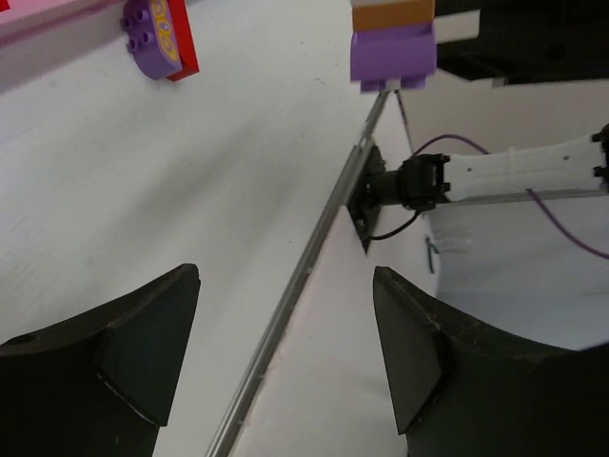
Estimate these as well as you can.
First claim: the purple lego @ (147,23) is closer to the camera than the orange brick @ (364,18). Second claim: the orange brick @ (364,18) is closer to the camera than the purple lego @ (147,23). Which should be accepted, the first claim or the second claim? the second claim
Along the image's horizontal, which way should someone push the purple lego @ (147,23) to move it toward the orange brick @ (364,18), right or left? right
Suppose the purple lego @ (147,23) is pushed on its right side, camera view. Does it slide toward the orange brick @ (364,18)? no
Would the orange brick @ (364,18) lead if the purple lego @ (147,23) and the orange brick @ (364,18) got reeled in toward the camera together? yes
